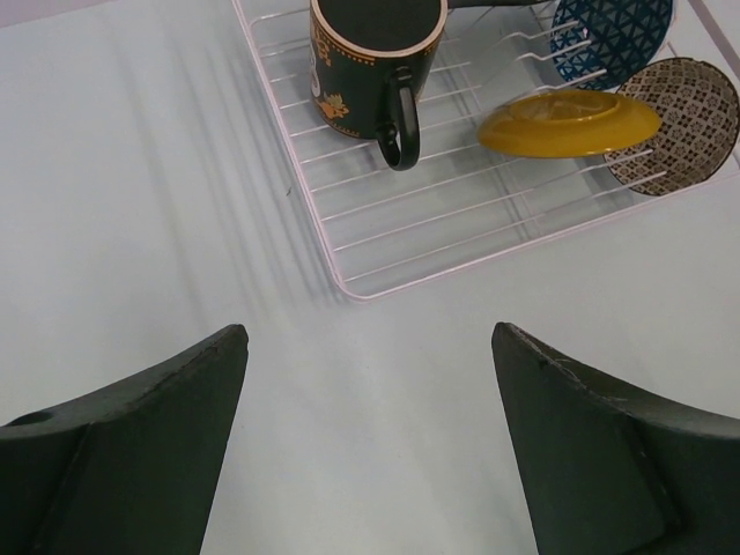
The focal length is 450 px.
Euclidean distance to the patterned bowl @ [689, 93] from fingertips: 15.6 inches
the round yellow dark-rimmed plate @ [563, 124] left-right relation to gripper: right
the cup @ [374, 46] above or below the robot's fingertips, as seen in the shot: above
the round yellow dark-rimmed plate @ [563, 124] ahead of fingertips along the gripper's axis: 9.7 inches
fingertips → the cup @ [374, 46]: 10.0 inches
